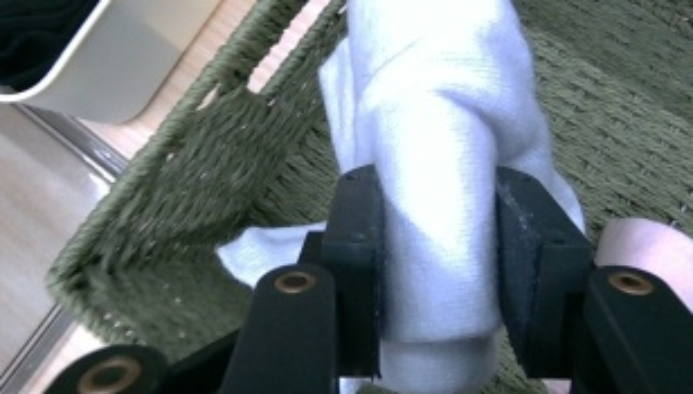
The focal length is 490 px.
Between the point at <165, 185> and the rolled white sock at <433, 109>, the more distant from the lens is the point at <165, 185>.
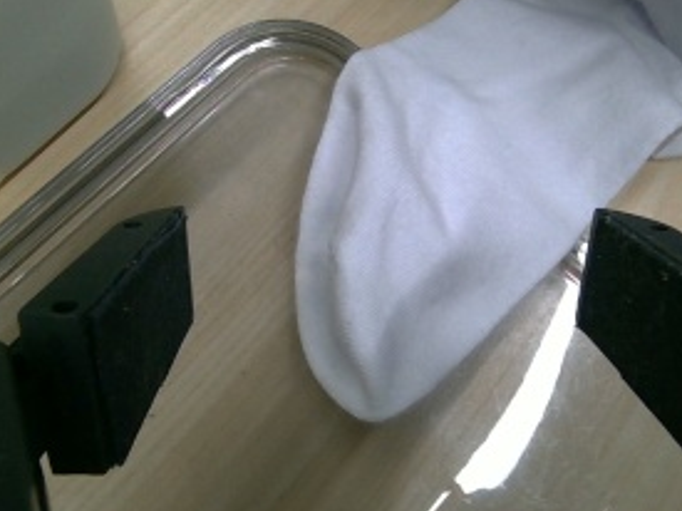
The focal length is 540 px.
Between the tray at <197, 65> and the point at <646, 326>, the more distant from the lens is the tray at <197, 65>.
